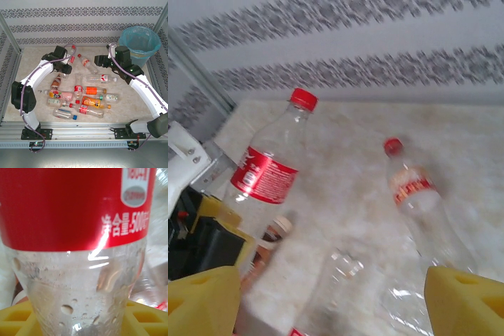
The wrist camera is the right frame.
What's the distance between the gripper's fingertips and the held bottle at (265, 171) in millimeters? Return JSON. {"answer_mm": 211}
